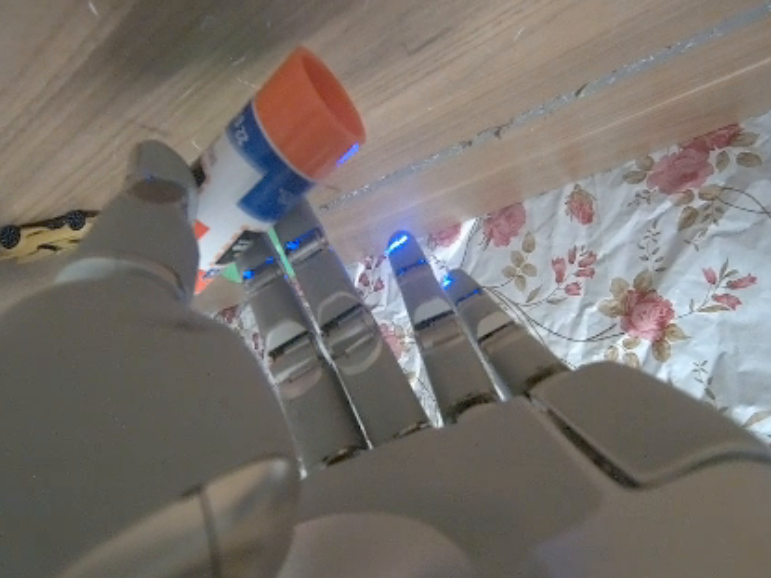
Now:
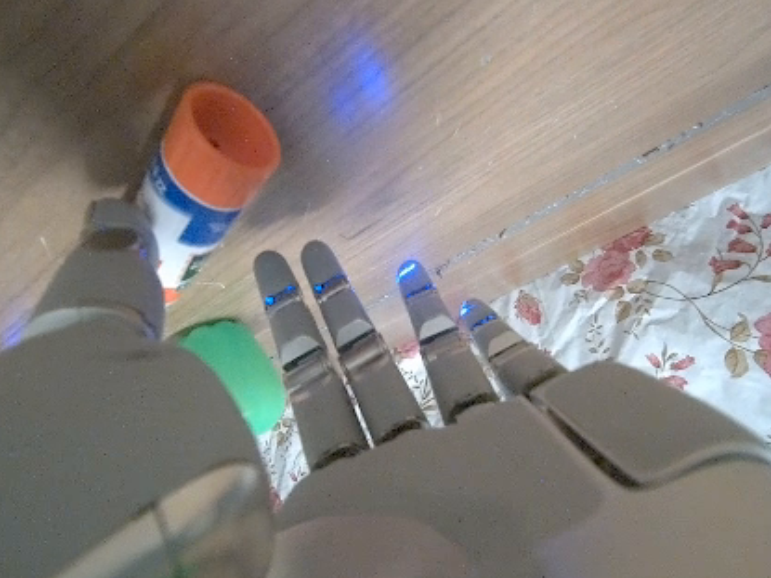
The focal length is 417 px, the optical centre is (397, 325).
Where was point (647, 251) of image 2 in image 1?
[732, 153]
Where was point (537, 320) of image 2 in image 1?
[589, 220]
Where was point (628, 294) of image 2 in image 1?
[698, 200]
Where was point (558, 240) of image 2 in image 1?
[630, 122]
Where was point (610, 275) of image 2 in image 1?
[681, 177]
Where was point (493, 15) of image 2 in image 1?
out of view
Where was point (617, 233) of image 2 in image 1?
[701, 127]
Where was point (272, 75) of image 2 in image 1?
out of view
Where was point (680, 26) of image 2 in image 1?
out of view
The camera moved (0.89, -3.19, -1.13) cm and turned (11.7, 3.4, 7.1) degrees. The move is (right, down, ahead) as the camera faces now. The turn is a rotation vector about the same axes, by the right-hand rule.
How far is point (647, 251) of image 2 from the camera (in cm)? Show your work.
In image 1: (732, 153)
Lens distortion: small, but non-square pixels can throw off triangulation
Estimated depth: about 51.0 cm
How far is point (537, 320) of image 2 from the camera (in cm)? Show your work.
In image 1: (589, 220)
Lens distortion: small, but non-square pixels can throw off triangulation
Estimated depth: about 56.0 cm
